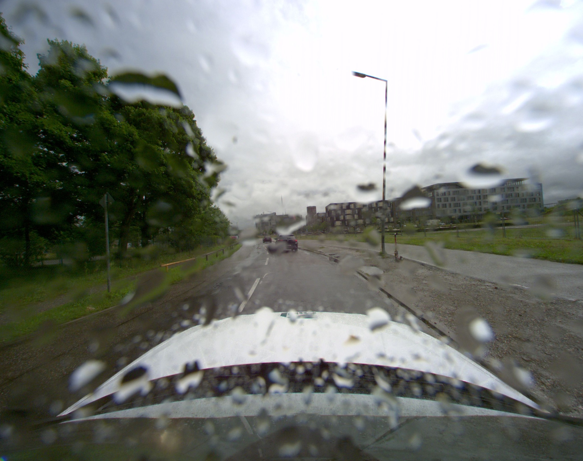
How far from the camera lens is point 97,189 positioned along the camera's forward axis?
11966 millimetres

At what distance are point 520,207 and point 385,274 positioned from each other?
39.6 feet

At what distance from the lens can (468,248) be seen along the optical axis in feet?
33.2

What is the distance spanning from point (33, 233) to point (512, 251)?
34.7 metres

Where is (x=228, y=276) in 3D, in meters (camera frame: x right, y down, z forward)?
(-2.55, 1.79, 8.33)

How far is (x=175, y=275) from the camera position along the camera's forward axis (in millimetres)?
8909

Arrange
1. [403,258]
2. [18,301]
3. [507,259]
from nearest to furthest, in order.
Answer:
[18,301] → [507,259] → [403,258]

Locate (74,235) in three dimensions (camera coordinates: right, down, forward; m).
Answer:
(-23.36, 0.64, 23.06)

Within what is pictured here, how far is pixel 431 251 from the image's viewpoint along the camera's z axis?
1087 centimetres

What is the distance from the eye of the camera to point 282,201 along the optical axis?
130 feet

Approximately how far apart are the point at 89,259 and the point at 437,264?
3033 cm

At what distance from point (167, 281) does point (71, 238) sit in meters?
23.4

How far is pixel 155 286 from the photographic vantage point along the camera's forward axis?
738 centimetres

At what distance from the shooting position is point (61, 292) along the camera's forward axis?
23.6 ft

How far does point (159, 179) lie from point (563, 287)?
16.2 meters

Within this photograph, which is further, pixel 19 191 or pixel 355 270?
pixel 19 191

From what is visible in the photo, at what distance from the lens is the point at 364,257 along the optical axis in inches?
463

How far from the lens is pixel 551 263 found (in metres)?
6.17

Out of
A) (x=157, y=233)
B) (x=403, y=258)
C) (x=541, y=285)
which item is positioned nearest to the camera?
(x=541, y=285)

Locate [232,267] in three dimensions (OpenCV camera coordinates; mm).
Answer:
(-3104, 1849, 10692)

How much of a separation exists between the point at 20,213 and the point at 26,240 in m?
2.29

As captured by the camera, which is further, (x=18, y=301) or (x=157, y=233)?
(x=157, y=233)
